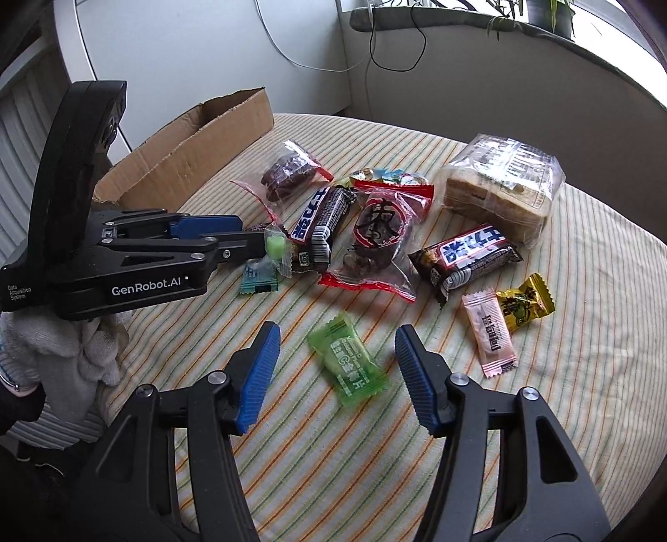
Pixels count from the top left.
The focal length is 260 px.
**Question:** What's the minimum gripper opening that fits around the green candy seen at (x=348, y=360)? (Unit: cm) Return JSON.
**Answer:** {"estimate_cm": 2.3}

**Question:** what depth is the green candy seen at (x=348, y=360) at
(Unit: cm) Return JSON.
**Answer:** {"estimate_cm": 12.2}

